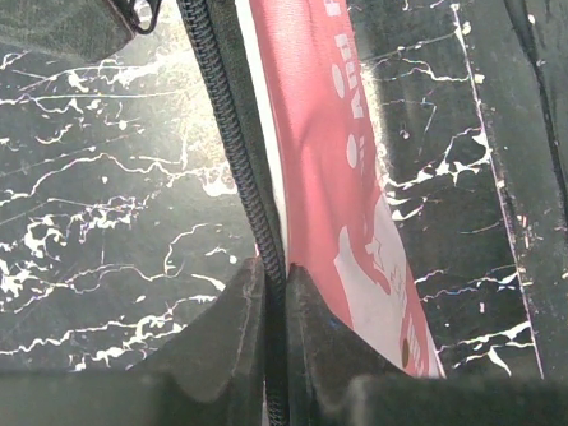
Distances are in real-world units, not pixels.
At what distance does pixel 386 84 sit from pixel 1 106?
1.073 feet

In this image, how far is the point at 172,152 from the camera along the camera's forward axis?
16.65 inches

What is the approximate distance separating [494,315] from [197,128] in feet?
0.809

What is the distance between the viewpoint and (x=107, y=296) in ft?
1.553

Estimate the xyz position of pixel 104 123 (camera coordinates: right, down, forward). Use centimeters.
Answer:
(-14.3, -7.1, 43.8)

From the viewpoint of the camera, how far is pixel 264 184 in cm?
12.6

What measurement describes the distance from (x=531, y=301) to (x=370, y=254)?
0.716 ft

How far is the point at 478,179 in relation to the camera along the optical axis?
1.156 ft

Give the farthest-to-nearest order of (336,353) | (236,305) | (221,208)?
(221,208) → (236,305) → (336,353)

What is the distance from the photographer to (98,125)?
44.1 centimetres

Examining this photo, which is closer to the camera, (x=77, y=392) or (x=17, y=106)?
(x=77, y=392)

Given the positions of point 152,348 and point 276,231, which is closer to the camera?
point 276,231

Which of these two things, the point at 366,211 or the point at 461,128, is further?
the point at 461,128

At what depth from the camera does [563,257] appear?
0.349 m

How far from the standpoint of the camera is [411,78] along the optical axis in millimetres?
354

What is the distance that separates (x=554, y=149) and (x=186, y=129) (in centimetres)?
25.2

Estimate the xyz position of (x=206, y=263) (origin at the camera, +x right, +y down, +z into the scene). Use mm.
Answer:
(-61, 39, 433)

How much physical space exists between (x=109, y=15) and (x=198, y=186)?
300mm

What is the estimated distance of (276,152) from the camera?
0.419ft

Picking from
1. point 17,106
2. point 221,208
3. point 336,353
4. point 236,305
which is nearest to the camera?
point 336,353

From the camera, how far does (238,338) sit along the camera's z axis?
9.1cm

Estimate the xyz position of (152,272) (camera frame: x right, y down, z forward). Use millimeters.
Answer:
(-107, 48, 452)
